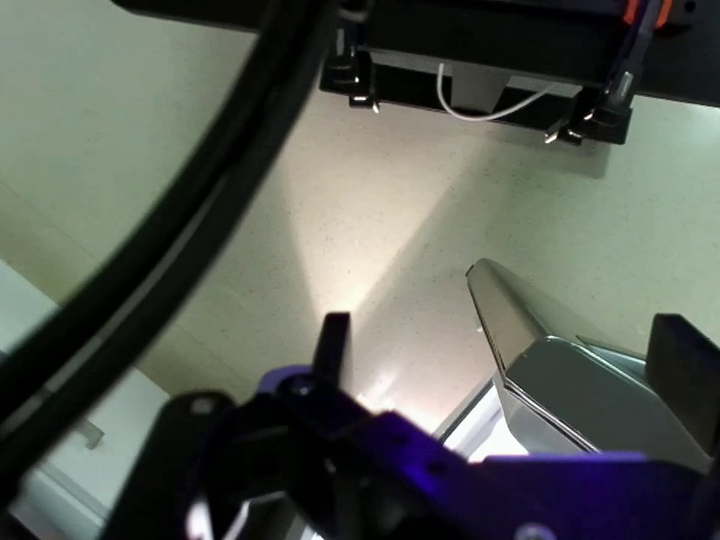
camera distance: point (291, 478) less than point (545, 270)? Yes
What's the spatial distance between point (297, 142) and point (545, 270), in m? Approximately 0.580 m
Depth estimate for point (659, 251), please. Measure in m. Approximately 1.090 m
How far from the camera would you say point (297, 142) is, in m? Approximately 1.148 m
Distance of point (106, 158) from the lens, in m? Approximately 1.212 m
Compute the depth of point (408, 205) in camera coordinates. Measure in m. Approximately 1.140 m
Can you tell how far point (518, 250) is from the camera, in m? Approximately 1.127 m
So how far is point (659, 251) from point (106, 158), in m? Approximately 1.173 m
